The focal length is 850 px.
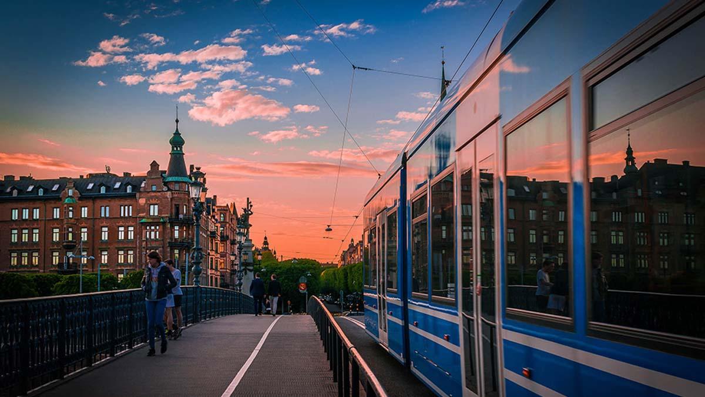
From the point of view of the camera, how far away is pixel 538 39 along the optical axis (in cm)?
544

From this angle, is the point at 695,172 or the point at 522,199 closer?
the point at 695,172

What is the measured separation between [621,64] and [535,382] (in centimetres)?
218

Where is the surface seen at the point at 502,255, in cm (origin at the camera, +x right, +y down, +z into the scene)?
(109, 42, 624)

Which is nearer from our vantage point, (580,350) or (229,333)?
(580,350)

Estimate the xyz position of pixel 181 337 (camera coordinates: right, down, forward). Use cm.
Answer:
(-408, 333, 2039)

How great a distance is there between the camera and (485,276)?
22.2ft

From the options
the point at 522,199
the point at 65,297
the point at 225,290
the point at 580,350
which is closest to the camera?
the point at 580,350

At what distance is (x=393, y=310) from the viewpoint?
13.5 meters

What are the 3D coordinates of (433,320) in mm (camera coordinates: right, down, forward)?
(893, 1351, 9438)

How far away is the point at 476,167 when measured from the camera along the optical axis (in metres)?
7.19

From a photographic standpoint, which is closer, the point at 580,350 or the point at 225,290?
the point at 580,350

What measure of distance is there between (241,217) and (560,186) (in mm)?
62158

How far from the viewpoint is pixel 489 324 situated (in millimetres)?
6648

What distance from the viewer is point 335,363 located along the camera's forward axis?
11828 mm

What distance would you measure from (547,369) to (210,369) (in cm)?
953

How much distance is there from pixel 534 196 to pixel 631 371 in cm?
177

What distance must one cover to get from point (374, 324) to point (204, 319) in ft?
42.8

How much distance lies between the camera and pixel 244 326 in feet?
86.0

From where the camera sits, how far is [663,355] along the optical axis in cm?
360

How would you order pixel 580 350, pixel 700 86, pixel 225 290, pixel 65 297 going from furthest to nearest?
pixel 225 290 > pixel 65 297 > pixel 580 350 > pixel 700 86

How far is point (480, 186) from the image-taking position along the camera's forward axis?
704 cm

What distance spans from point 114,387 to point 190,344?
7.11m
